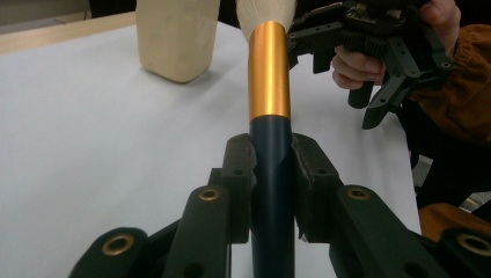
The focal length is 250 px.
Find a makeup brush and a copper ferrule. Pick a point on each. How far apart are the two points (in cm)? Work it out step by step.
Makeup brush: pixel (264, 15), depth ≈ 10.0 cm
Copper ferrule: pixel (268, 55), depth ≈ 9.3 cm
Offset in the image plane ≈ 1.8 cm
Depth offset = 10.0 − 9.3 = 0.7 cm
Straight-line distance = √(offset in the image plane² + depth offset²) = √(1.8² + 0.7²) = 1.9 cm
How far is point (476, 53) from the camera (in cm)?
27.4
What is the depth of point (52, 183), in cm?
19.0
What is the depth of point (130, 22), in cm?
50.4
